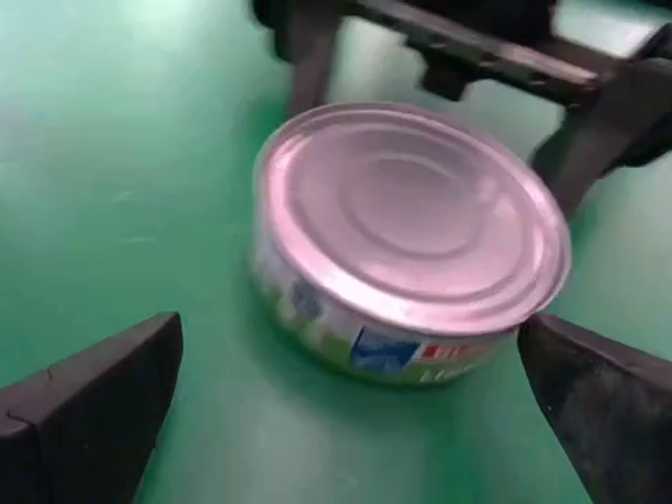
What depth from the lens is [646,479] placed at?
73 mm

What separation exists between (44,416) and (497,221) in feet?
0.35

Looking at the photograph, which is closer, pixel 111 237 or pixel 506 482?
pixel 506 482

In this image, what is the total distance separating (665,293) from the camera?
0.548ft

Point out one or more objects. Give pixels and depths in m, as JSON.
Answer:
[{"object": "tin", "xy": [410, 238], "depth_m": 0.111}]

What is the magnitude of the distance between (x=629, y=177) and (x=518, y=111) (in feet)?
0.19

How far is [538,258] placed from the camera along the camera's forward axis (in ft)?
0.37

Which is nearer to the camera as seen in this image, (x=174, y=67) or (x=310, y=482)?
(x=310, y=482)

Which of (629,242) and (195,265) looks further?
(629,242)

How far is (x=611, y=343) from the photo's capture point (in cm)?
8.8

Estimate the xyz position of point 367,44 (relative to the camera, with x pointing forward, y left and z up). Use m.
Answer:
(0.247, -0.017, 0.112)

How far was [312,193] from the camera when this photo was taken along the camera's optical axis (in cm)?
11.4

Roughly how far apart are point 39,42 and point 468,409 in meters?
0.23

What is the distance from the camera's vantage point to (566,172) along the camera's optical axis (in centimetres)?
15.4

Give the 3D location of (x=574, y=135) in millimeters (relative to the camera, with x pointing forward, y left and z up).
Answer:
(160, -82, 40)

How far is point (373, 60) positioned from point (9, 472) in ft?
0.76

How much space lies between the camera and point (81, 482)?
6.6cm

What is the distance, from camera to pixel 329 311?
0.331 feet
